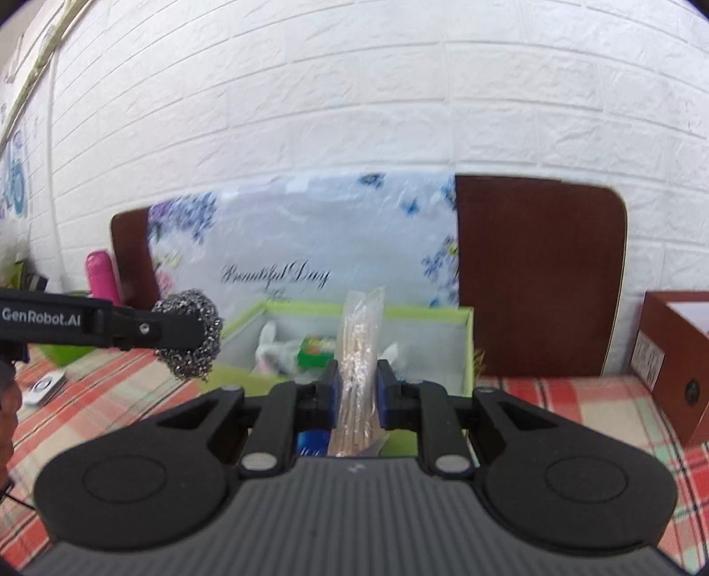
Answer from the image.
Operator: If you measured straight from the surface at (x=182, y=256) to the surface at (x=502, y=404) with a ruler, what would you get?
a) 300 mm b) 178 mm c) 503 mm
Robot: c
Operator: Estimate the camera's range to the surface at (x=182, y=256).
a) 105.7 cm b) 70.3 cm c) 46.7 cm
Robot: c
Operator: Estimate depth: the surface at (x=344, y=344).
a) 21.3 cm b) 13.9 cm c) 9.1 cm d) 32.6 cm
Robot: b
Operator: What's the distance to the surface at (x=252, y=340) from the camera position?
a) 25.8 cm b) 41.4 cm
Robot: b
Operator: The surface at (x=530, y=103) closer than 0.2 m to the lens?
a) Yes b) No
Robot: b
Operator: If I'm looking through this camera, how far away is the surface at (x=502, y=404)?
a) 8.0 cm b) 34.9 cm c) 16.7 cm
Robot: a
